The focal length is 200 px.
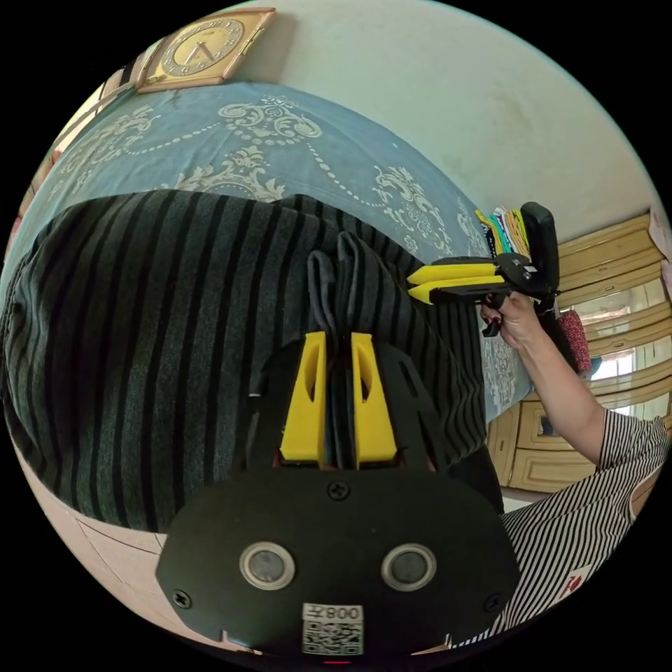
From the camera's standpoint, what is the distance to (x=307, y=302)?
7.97 inches

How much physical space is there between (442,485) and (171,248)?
0.24 m

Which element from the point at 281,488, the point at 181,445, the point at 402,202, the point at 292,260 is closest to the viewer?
the point at 281,488

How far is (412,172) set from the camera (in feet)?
1.46

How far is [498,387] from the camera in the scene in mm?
481

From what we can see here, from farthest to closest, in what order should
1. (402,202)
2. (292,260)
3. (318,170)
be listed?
(402,202), (318,170), (292,260)

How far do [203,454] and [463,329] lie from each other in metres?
0.42

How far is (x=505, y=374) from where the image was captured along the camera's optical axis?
0.53 m

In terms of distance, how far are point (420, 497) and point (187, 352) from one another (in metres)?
0.19

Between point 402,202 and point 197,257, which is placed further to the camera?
point 402,202

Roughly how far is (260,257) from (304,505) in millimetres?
197

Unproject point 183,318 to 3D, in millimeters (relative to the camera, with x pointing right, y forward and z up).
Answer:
(-136, 141, 21)

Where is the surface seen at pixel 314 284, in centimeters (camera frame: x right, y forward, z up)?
(-2.3, 18.9, 5.6)

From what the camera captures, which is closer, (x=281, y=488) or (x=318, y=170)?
(x=281, y=488)

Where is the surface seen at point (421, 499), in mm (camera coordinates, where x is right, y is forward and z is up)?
(24, 44, -46)

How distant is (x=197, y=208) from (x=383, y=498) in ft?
0.80

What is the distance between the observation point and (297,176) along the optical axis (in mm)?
248

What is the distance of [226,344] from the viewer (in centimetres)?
16.1

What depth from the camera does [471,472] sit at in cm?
35.0

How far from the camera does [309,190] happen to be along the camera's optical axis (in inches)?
10.04

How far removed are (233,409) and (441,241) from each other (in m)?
0.55

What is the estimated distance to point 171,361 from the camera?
0.13 metres

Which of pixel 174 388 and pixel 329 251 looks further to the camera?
pixel 329 251
